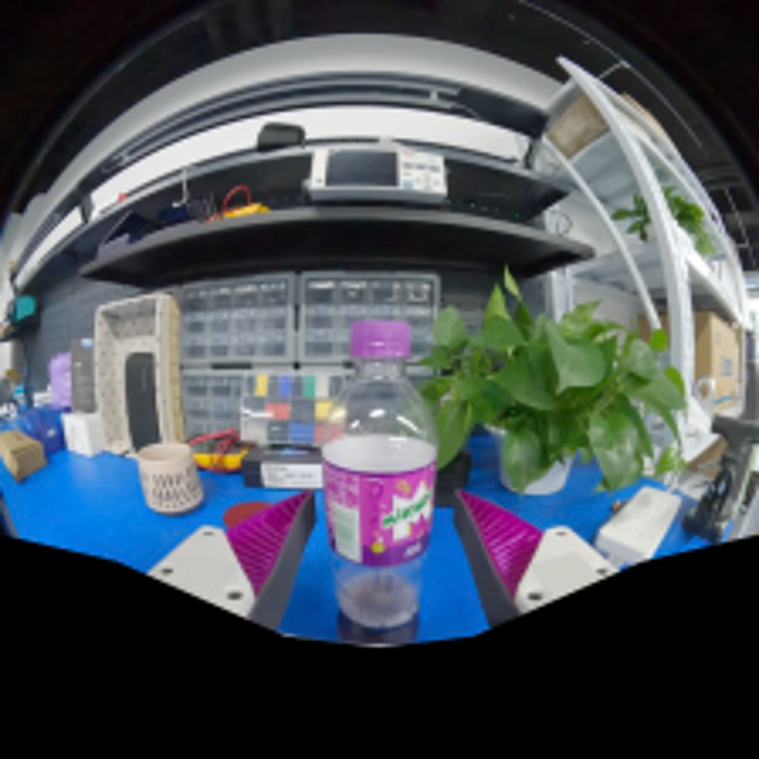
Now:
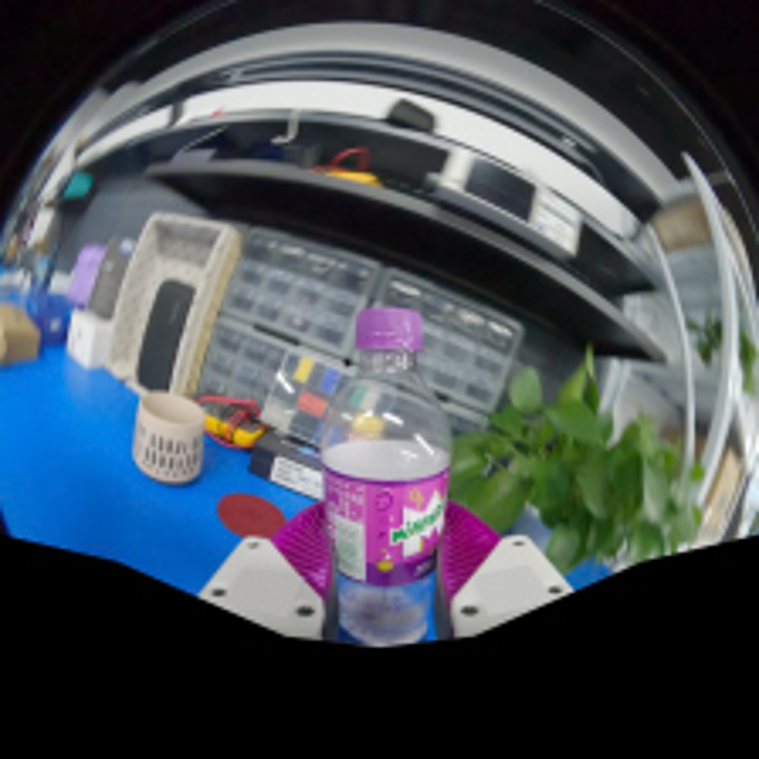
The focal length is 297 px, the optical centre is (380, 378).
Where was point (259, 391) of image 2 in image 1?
[234, 418]
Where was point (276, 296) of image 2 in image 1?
[220, 334]
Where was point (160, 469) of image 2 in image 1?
[169, 502]
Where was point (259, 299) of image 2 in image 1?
[208, 343]
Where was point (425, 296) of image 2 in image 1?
[341, 284]
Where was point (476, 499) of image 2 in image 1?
hidden
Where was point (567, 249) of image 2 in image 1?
[440, 192]
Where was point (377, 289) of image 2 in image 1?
[298, 295]
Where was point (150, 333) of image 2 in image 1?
[131, 405]
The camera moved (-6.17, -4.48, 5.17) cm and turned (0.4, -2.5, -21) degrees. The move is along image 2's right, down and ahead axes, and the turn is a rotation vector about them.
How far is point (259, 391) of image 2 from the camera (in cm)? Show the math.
In image 1: (234, 418)
Lens distortion: too large to triangulate
Depth by eye ~ 53.0 cm
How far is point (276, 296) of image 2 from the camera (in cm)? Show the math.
In image 1: (220, 334)
Lens distortion: too large to triangulate
Depth by eye ~ 50.9 cm
